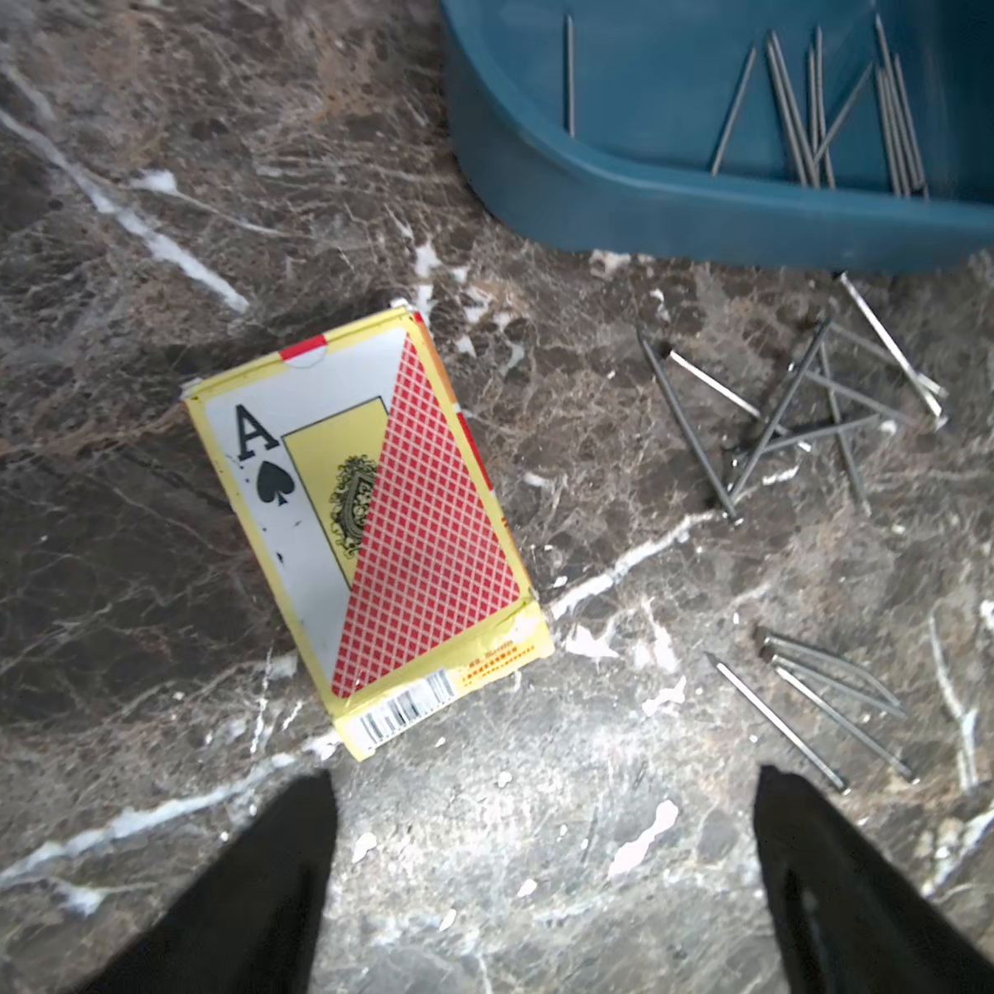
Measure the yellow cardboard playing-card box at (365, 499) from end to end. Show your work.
Real span ~ 10.4 cm
Endpoints: (296, 345), (455, 698)
Span in pixels = sqrt((455 - 296)**2 + (698 - 345)**2) = 387 px
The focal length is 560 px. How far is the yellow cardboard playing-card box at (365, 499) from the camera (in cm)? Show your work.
Distance from the camera = focal length * real span / span in pixels = 560 * 10.4 / 387 = 15.0 cm
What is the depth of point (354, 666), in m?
0.153
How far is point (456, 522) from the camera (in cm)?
16.4
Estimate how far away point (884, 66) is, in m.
0.243
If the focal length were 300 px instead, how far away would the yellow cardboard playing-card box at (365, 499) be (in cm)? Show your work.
Distance from the camera = focal length * real span / span in pixels = 300 * 10.4 / 387 = 8.1 cm
